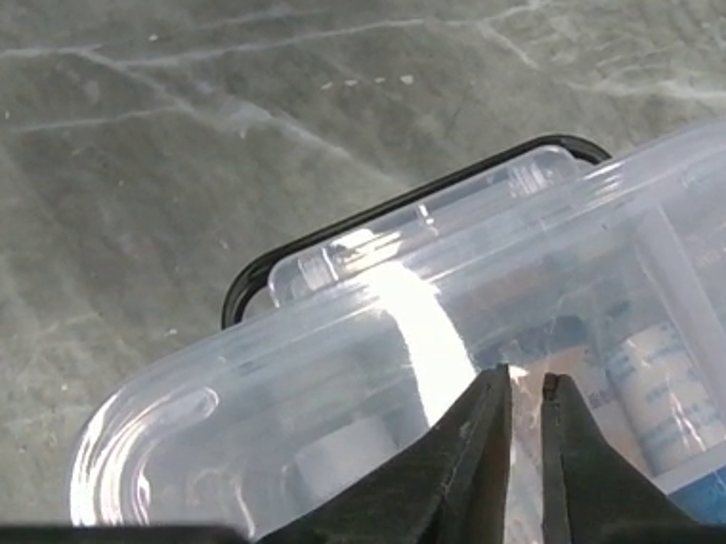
Looking at this photo, what's the depth of the surface at [134, 130], in millimetres? No need to be exact. Tell me briefly.
Around 326 millimeters.
Seen from the camera, which is farther off, the surface at [713, 518] or the surface at [270, 29]? Tell me briefly.
the surface at [270, 29]
Depth to the surface at [140, 0], please. Measure in millimetres. No need to be exact. Tell me briefly.
Maybe 339 millimeters.
what depth is the surface at [44, 333] at
Measure in millimetres. No need to be exact. Tell me briefly.
I'd say 312 millimeters.
What's the straight distance from the surface at [713, 518] over to the surface at [270, 29], in millimetres? No need to be exact. Tell me briefly.
About 250 millimeters apart.
Where along the depth axis is the surface at [0, 33], counting from the camera, in millimetres? No need to be exact. Tell me briefly.
I'd say 343 millimeters.
How far from the camera would you say the surface at [371, 4] is, in millimetres? No need to be exact. Tell me briefly.
326 millimeters, roughly.
